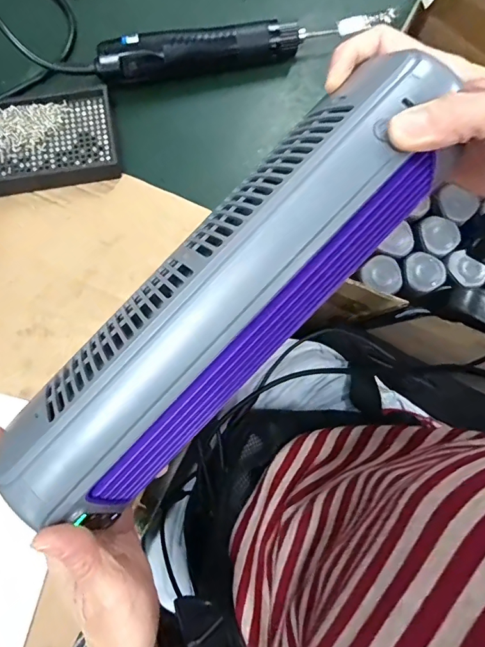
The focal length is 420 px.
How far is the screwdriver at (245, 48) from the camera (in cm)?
41.2
